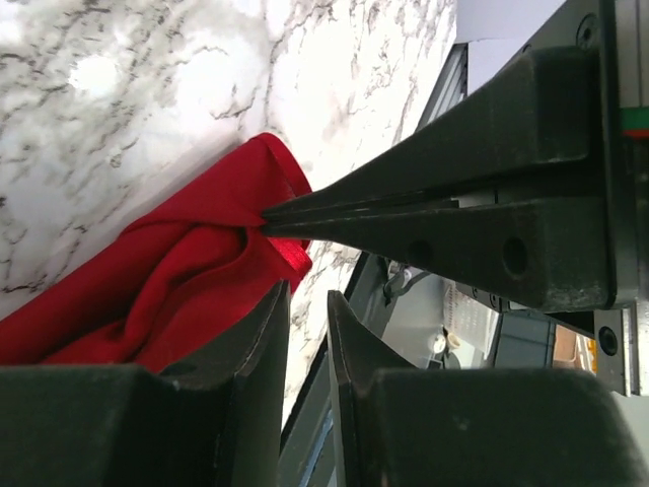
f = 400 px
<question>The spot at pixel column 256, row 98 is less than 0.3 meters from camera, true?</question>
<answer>yep</answer>
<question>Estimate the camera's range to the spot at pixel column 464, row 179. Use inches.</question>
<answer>4 inches</answer>
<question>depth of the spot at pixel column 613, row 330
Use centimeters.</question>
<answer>8 centimeters</answer>
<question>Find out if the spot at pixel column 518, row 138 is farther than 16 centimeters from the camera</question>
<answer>nope</answer>
